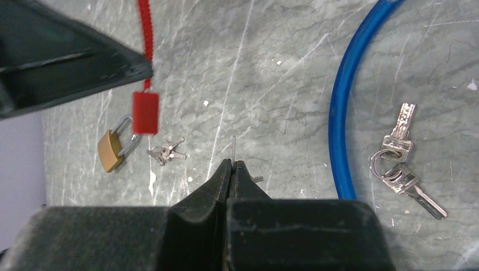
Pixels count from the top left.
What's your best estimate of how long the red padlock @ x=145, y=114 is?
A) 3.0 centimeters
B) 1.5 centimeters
A)
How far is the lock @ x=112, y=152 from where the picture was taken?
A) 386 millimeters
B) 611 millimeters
A)
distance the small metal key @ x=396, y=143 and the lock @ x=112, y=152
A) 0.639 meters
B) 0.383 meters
B)
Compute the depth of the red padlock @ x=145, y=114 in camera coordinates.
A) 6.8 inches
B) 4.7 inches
A)
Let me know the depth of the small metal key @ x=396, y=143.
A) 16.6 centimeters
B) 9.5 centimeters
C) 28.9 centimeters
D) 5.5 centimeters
A)
